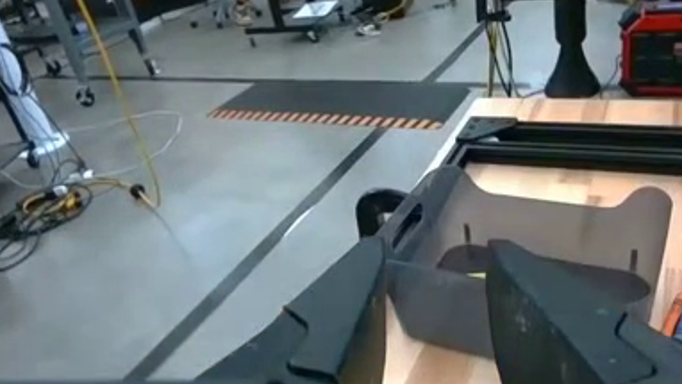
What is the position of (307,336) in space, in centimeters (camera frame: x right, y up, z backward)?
(-0.4, -1.7, -6.9)

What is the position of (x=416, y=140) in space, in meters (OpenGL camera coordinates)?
(0.345, 0.235, -2.587)

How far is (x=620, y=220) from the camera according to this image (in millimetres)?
436

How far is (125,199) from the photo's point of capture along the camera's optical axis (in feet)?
8.87

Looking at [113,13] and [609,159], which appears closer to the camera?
[609,159]

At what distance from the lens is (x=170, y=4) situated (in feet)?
17.66

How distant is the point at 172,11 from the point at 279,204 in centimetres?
407.0

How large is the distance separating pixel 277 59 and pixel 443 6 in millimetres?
1362

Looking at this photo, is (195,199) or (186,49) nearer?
(195,199)

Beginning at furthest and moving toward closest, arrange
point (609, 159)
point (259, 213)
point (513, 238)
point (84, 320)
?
point (259, 213)
point (84, 320)
point (609, 159)
point (513, 238)

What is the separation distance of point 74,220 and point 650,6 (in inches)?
105.14

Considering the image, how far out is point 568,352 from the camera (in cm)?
6.8

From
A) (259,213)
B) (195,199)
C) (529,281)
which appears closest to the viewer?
(529,281)

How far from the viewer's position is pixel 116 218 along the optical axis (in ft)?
8.38

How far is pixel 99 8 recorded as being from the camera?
4.33 m

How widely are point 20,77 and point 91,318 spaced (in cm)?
167.2

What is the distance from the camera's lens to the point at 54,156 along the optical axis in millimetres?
3234

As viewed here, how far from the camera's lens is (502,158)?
0.64 metres

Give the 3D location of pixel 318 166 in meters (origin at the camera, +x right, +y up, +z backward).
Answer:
(-0.094, 0.113, -2.575)

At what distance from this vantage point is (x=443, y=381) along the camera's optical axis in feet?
1.35

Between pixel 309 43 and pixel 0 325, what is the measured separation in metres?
2.79

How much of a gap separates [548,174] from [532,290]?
561 mm
